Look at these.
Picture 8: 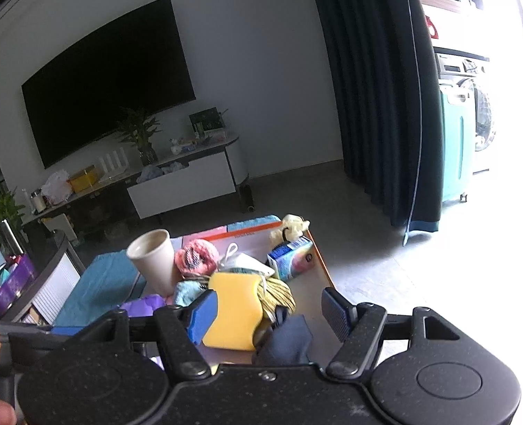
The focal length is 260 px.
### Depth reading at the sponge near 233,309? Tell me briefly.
I'd say 30.5 cm.

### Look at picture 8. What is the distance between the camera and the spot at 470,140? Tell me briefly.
The depth is 93.9 cm.

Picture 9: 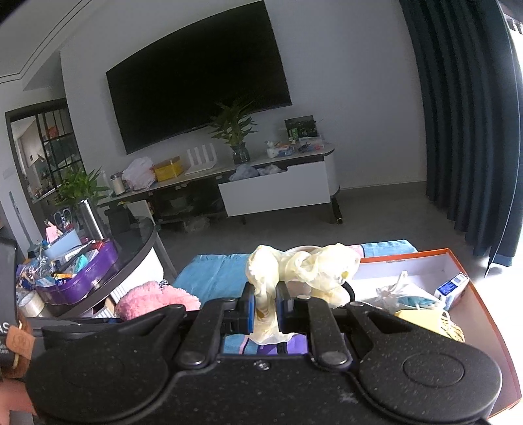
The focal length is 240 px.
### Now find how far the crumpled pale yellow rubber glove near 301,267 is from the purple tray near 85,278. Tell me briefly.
approx 60.9 cm

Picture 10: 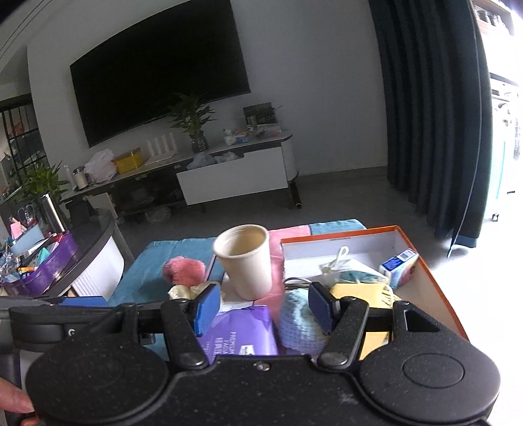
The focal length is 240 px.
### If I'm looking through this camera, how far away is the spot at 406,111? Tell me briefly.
109.1 cm from the camera.

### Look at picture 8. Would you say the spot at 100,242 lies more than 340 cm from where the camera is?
Nope

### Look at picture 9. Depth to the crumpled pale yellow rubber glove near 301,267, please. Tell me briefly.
13.4 cm or so.

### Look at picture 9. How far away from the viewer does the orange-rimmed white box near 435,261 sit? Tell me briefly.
About 38.0 cm from the camera.

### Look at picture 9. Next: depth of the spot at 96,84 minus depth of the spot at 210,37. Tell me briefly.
By about 30.2 cm.

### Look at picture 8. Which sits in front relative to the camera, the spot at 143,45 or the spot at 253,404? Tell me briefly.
The spot at 253,404 is in front.

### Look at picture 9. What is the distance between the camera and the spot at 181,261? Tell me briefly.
Maybe 148.6 cm.

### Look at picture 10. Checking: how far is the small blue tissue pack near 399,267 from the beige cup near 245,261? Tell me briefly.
Around 22.7 cm.

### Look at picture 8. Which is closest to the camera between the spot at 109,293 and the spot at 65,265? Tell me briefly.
It's the spot at 109,293.

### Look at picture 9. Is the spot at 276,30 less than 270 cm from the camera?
Yep

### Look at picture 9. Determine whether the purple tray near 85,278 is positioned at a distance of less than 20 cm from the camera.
Nope

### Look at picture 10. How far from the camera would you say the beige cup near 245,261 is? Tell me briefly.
Maybe 34.6 cm.

